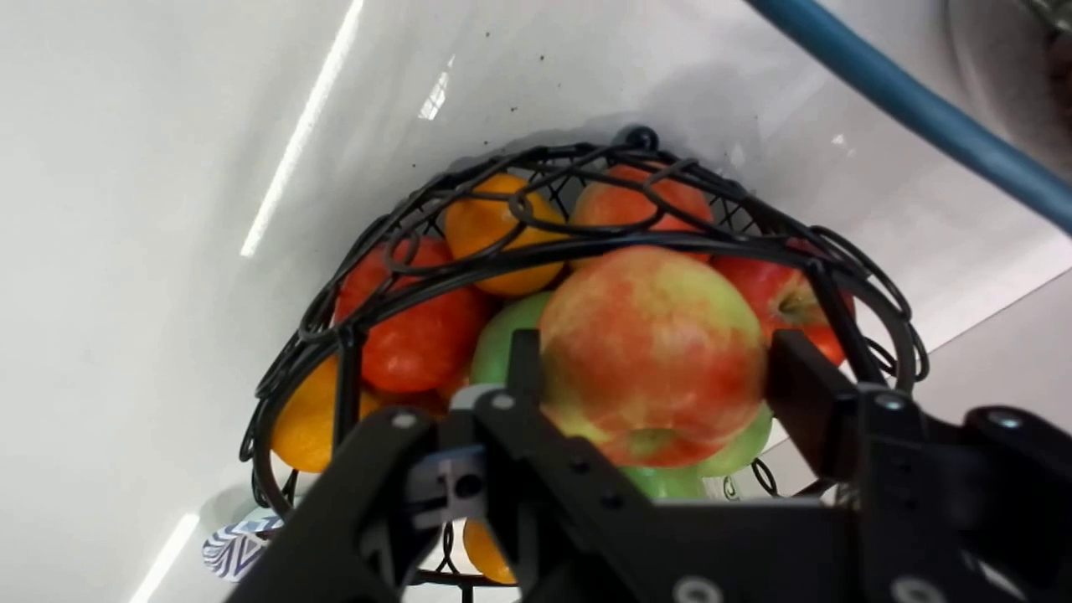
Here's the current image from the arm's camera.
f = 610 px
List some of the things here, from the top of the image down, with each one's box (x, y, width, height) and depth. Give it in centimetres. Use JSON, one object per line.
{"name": "black wire basket", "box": [240, 127, 689, 473], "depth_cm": 38.9}
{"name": "red apple", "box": [570, 164, 143, 105], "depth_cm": 23.2}
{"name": "orange fruit", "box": [445, 173, 119, 124], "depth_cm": 23.9}
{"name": "red apple", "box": [334, 237, 157, 156], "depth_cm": 25.8}
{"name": "red apple", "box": [539, 246, 227, 220], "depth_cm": 15.2}
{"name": "red apple", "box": [711, 256, 134, 109], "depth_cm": 24.9}
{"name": "green apple", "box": [469, 291, 83, 93], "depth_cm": 24.6}
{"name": "orange fruit", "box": [271, 356, 112, 117], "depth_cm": 24.8}
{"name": "green apple", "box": [620, 466, 87, 33], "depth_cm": 32.7}

